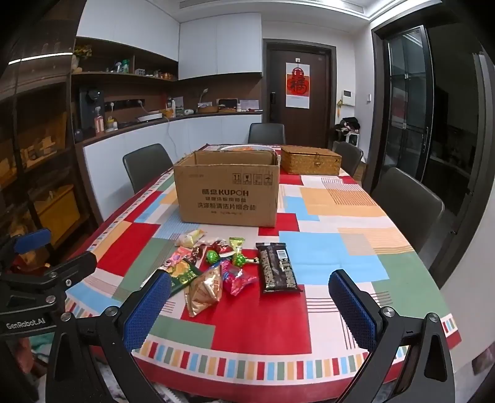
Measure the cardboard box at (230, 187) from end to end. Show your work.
Physical size: about 23.0 cm
Edges: (175, 186), (278, 189)
Apparent size = sqrt((278 - 175)^2 + (189 - 186)^2) = 103 px
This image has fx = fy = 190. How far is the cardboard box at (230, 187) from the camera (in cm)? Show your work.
Distance = focal length * physical size / apparent size = 190 * 23.0 / 103 = 42.4 cm
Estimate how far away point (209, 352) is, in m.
0.200
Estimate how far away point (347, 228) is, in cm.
44.5
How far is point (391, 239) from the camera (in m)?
0.392
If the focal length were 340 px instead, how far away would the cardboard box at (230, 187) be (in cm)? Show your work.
Distance = focal length * physical size / apparent size = 340 * 23.0 / 103 = 75.9 cm
